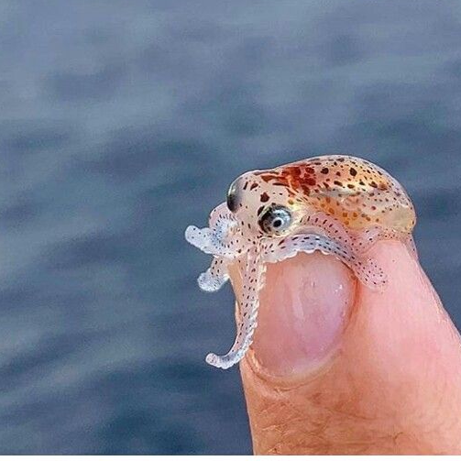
Find the depth of the tiny squid. No need to be exact. Answer in a sentence. The camera is 6in from the tiny squid.
